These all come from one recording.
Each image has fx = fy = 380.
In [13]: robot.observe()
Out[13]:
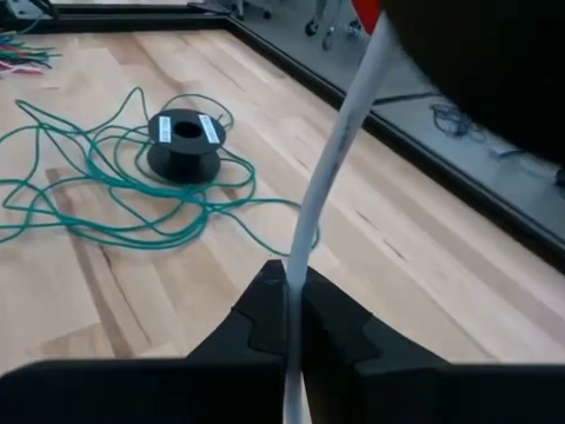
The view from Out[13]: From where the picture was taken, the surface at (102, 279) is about 25 cm away.
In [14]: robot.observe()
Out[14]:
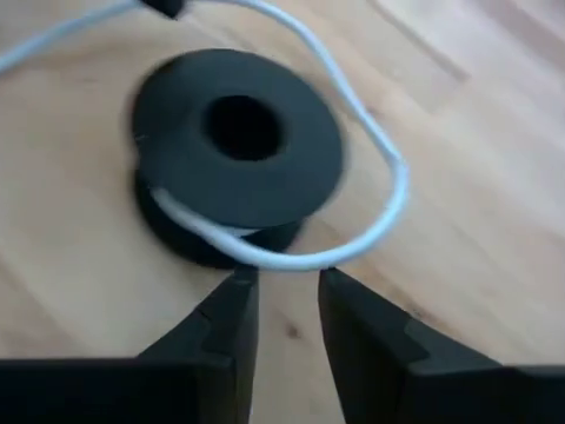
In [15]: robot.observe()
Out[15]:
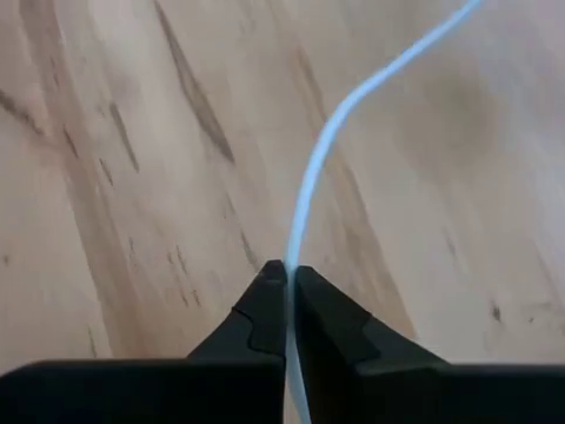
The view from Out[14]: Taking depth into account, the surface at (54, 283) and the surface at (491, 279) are 17 cm apart.
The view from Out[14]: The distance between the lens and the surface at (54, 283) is 12 cm.
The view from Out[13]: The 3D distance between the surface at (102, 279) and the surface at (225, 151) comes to 19 cm.
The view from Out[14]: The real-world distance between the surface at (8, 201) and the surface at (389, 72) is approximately 18 cm.
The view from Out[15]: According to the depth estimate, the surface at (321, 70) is 21 cm from the camera.
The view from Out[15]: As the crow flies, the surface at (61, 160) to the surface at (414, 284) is 18 cm.
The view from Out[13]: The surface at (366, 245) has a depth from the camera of 33 cm.
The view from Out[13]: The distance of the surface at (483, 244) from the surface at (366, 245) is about 12 cm.
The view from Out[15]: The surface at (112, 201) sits 17 cm from the camera.
